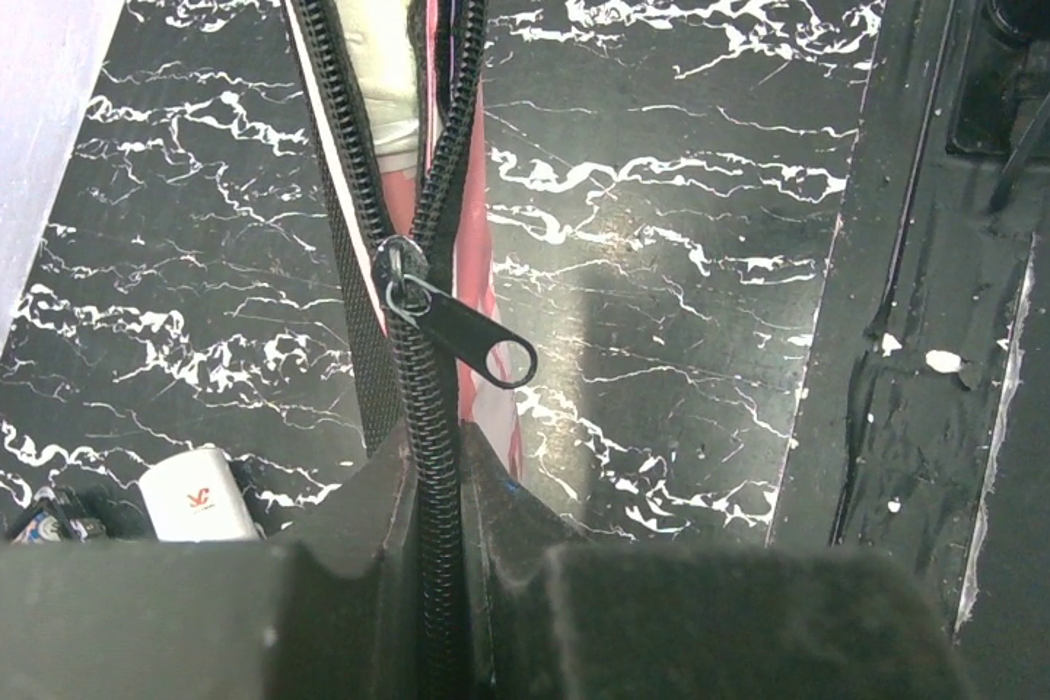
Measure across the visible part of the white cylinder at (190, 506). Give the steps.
True size ≈ 6.6 cm
Edge pixels: (152, 521), (238, 489)
Size in the image = sqrt((238 - 152)^2 + (521 - 489)^2) = 92 px
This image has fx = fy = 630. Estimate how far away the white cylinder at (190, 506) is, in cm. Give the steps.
Depth = focal length * true size / size in the image = 630 * 6.6 / 92 = 45.2 cm
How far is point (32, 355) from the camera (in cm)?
61.7
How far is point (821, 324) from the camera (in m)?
0.396
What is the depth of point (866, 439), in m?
0.379
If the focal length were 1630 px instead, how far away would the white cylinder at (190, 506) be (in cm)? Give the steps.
Depth = focal length * true size / size in the image = 1630 * 6.6 / 92 = 116.9 cm
